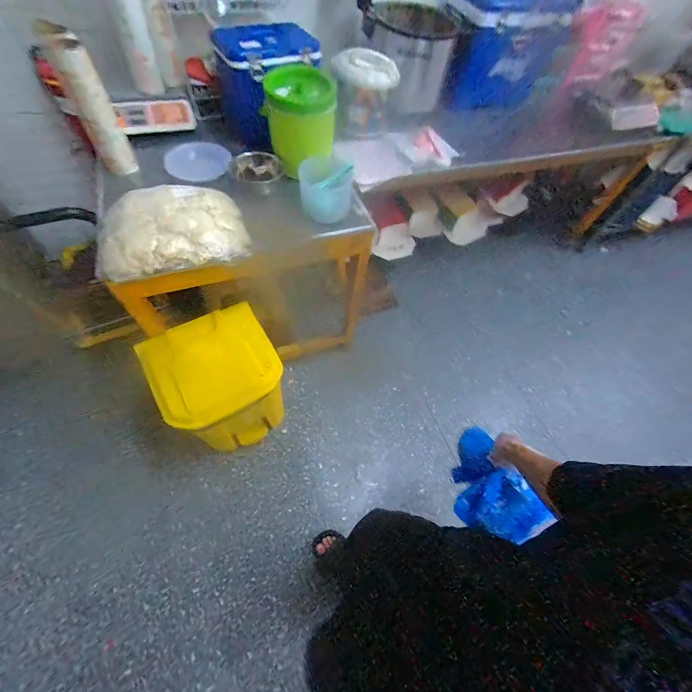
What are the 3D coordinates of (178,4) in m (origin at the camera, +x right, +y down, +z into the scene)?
(-0.569, -1.163, 1.079)

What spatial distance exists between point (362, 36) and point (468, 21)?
716 mm

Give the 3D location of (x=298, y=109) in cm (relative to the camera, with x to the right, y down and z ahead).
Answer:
(-15.5, -77.3, 103.6)

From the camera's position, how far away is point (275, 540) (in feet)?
4.243

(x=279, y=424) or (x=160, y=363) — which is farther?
(x=279, y=424)

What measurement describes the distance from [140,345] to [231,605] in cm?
99.5

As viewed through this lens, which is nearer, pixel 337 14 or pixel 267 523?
pixel 267 523

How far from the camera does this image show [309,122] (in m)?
1.065

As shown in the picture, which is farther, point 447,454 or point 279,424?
point 279,424

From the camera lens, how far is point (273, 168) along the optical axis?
1.081 meters

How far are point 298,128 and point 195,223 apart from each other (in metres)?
0.517

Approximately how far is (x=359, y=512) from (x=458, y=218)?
1.797m

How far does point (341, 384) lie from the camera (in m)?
1.542

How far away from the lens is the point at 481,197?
1.961m

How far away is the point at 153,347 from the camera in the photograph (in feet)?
3.435

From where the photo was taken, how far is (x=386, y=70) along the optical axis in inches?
54.77

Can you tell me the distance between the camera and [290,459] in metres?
1.433

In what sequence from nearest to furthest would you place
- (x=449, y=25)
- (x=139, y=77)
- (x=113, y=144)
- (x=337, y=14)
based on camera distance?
(x=113, y=144)
(x=139, y=77)
(x=337, y=14)
(x=449, y=25)

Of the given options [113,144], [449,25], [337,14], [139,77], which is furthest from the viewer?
[449,25]

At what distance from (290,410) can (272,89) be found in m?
1.238

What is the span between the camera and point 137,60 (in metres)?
1.163

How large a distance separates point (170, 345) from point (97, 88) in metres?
0.770

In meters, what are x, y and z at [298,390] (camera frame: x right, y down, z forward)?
(-0.235, 0.222, 1.584)
